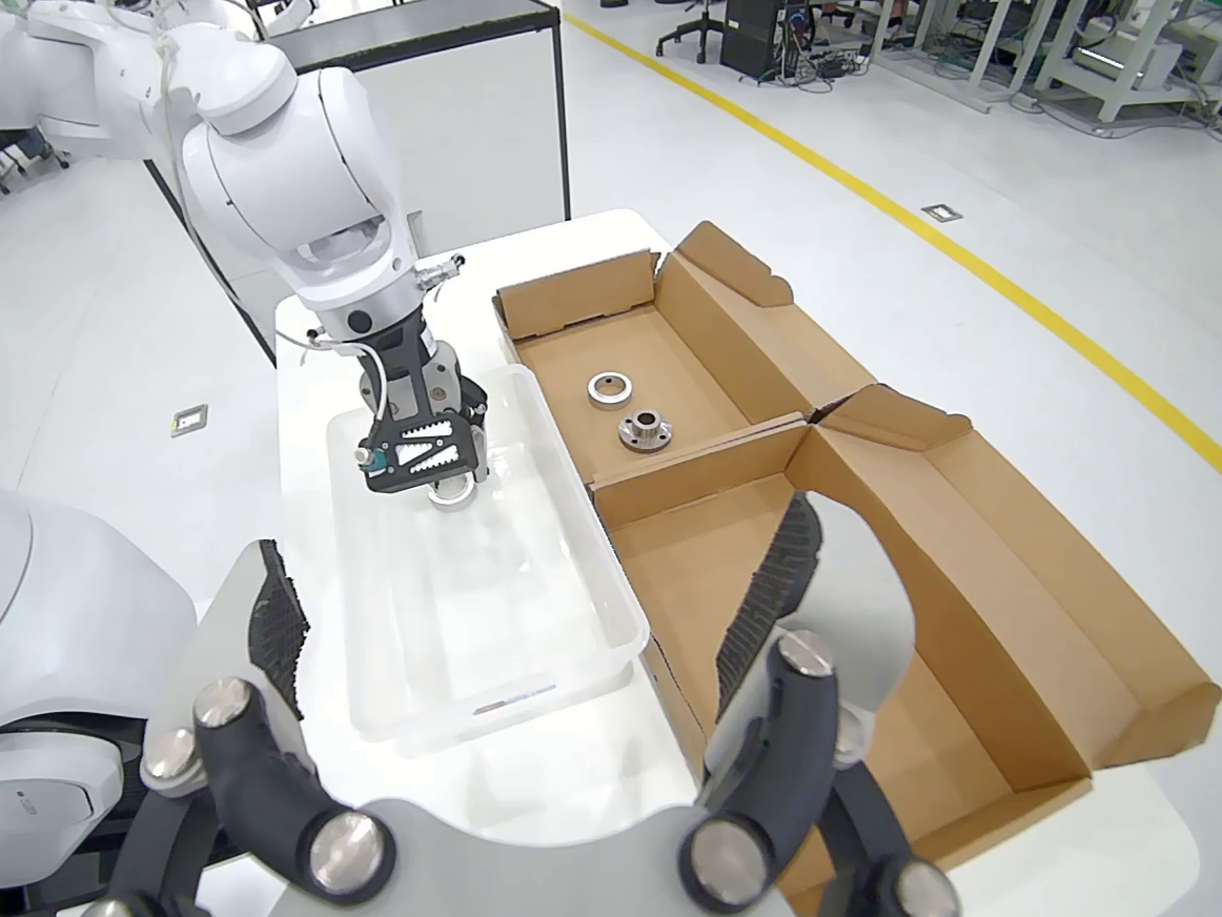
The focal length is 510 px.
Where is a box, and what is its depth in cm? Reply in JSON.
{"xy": [1043, 675], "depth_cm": 32.6}
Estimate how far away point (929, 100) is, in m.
2.574
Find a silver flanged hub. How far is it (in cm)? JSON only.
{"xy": [646, 432], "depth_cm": 52.7}
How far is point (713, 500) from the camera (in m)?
0.490
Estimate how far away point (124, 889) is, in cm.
6.5
